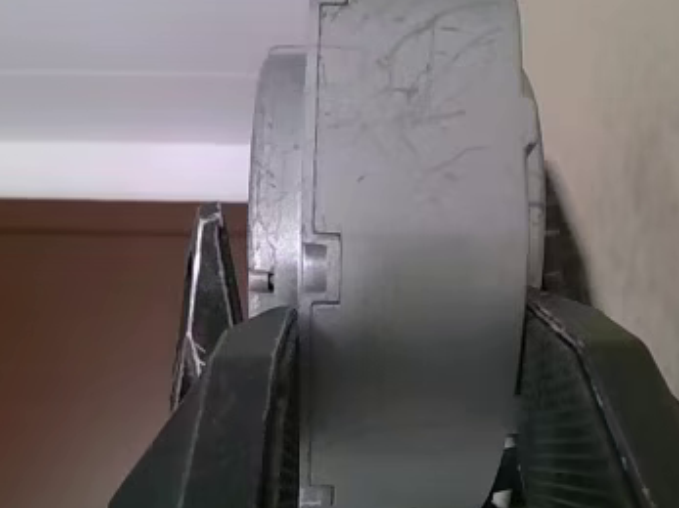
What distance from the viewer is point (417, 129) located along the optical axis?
93mm

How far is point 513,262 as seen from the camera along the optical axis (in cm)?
8.9

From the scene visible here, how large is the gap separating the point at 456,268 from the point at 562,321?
14 mm

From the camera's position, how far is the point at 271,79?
0.369 ft

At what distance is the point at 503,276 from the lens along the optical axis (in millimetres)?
89

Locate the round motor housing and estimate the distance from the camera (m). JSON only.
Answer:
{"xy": [409, 237], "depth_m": 0.090}

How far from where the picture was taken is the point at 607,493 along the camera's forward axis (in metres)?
0.07

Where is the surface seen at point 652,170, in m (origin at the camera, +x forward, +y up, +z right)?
(0.296, 0.032, 0.120)

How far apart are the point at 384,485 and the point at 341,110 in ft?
0.16

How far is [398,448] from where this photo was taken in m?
0.10

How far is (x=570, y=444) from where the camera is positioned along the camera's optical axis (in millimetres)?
75

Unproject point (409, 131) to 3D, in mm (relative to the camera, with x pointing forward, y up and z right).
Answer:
(93, 15, 8)

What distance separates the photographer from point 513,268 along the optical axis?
0.09m
